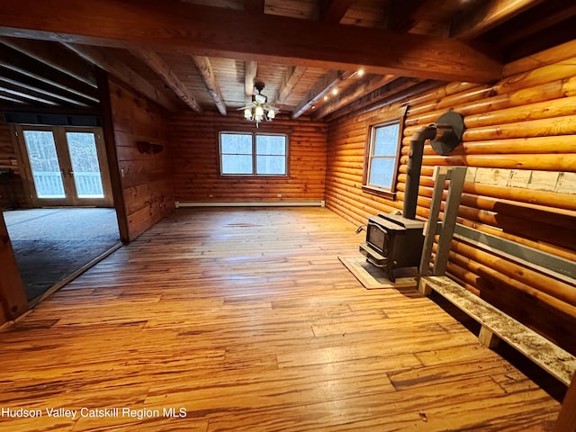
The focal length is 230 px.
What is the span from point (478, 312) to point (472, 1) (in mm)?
2386

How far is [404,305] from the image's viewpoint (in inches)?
85.7

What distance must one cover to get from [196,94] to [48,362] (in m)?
4.71

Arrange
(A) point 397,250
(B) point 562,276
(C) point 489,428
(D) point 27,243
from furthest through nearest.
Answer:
1. (D) point 27,243
2. (A) point 397,250
3. (B) point 562,276
4. (C) point 489,428

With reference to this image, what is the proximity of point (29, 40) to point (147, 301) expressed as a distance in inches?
122

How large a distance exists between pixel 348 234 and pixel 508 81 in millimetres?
2888

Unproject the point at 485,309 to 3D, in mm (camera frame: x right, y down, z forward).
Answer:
(1606, 757, 1839)

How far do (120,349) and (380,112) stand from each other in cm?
465

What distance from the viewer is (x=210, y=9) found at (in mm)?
1636

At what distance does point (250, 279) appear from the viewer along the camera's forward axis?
2594mm

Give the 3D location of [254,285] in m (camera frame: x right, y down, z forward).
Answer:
(-0.37, 0.76, 2.46)

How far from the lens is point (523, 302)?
186 cm

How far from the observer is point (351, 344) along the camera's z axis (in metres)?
1.70

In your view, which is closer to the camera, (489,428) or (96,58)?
(489,428)

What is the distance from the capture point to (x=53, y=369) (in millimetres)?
1436

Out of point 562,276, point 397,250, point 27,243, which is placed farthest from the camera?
point 27,243

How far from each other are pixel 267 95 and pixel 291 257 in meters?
3.32

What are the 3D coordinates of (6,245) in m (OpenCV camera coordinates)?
(-2.25, 0.23, 1.81)

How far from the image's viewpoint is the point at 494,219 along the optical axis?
208 centimetres

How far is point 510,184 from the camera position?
1951 millimetres

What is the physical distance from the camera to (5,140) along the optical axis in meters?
5.75

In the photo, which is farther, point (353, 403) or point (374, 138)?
point (374, 138)
